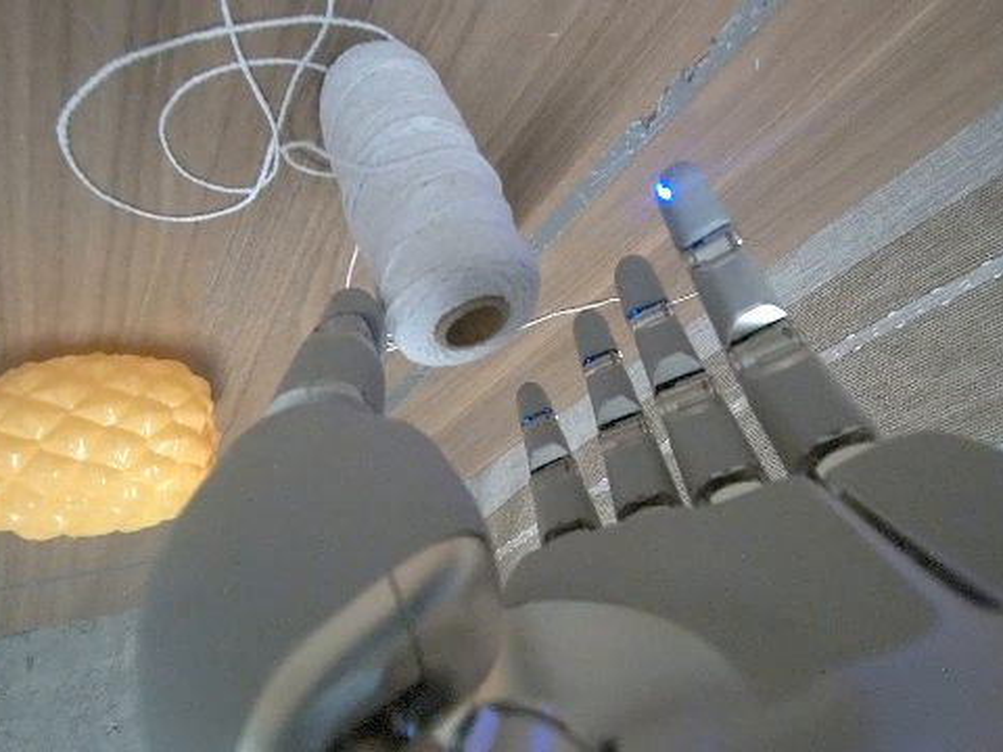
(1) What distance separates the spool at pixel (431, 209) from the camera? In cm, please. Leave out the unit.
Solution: 13.2
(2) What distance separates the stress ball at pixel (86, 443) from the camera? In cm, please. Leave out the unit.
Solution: 20.7
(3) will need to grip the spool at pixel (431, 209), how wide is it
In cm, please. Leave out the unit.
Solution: 4.9
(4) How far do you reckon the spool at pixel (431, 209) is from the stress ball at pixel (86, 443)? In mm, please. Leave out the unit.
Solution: 196
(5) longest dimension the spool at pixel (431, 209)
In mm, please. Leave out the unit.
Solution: 105
